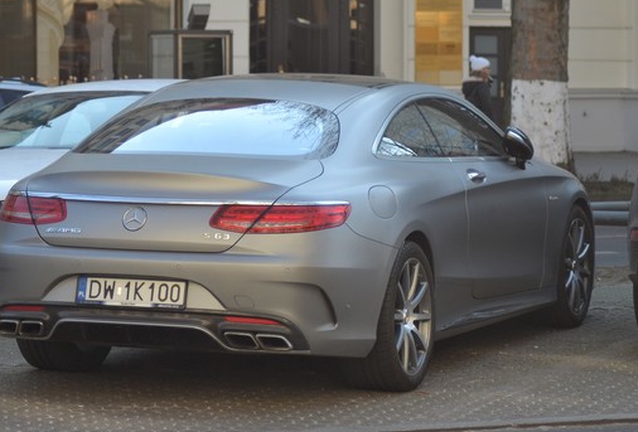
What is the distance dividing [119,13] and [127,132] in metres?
19.1

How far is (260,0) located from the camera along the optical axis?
2835cm

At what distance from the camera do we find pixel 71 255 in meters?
7.31

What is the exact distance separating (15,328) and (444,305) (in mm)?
2056

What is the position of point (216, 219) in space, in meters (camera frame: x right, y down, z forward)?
(-0.43, 0.02, 7.15)

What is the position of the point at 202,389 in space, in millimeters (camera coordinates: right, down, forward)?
(-529, 790, 7843)

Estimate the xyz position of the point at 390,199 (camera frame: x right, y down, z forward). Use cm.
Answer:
(31, -7, 760)

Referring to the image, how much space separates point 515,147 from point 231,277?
2.63m

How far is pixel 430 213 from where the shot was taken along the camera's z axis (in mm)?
7979

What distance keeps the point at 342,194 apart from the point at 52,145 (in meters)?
4.33

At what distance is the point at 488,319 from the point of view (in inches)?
346

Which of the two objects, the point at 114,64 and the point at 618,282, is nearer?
the point at 618,282

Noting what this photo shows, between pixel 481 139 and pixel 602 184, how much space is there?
499 inches

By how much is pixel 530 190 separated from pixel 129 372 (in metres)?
2.44

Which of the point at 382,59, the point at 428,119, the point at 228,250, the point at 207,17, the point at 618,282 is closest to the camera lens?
the point at 228,250

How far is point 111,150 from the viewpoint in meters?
7.84

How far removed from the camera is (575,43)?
99.0 ft

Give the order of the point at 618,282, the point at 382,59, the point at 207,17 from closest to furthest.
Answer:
the point at 618,282 → the point at 207,17 → the point at 382,59

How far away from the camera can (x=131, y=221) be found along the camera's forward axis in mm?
7257

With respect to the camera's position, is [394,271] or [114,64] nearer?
[394,271]

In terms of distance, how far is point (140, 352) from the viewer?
898cm

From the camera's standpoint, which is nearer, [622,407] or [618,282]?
[622,407]

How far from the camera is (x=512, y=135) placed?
30.2 feet
